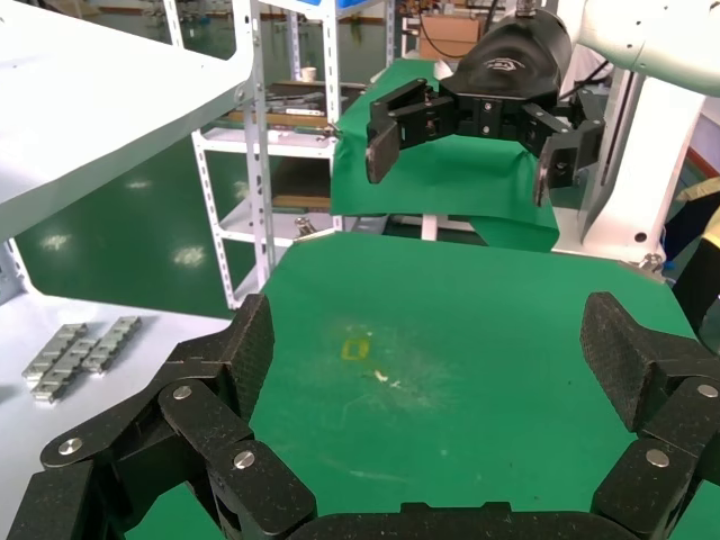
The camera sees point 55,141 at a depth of 410 mm.
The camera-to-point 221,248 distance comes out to 1802 mm.
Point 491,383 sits 554 mm from the camera.
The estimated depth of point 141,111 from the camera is 469 mm.
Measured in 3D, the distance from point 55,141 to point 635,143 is 1750 mm.
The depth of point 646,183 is 1681 mm.
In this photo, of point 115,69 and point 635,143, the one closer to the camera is point 115,69.
